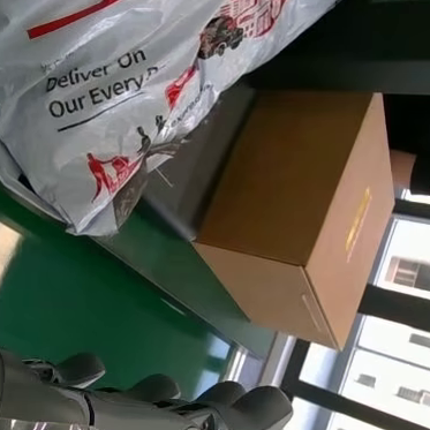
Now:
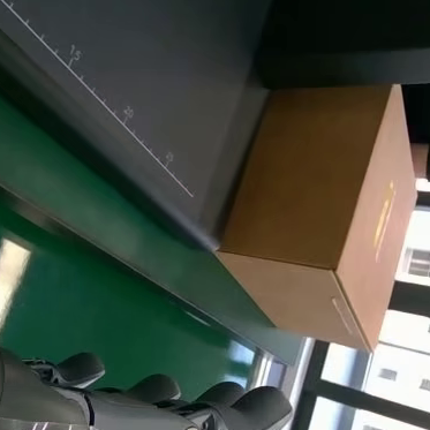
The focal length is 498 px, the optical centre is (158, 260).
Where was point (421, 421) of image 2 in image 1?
[395, 427]
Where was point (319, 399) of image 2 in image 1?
[296, 399]
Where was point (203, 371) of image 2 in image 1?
[181, 364]
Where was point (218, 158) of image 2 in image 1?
[200, 153]
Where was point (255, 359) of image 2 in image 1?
[229, 352]
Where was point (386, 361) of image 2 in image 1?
[365, 366]
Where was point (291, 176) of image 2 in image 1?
[270, 175]
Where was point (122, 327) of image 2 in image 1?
[99, 309]
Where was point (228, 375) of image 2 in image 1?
[205, 369]
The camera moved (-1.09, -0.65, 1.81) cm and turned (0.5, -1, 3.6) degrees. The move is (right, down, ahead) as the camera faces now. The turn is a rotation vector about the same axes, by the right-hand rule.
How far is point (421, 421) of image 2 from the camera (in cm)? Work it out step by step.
Same point in image 1: (395, 427)
Lens distortion: small
With the camera's turn undone = (395, 427) rotated by (-0.5, 1, -3.6) degrees = (417, 418)
Parallax in x = 417 − 421 = -4 px, too small to triangulate
Estimated depth ≈ 232.6 cm
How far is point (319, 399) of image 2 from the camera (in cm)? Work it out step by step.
Same point in image 1: (296, 399)
Lens distortion: small
With the camera's turn undone = (296, 399) rotated by (-0.5, 1, -3.6) degrees = (314, 395)
Parallax in x = 314 − 319 = -5 px, too small to triangulate
Estimated depth ≈ 247.3 cm
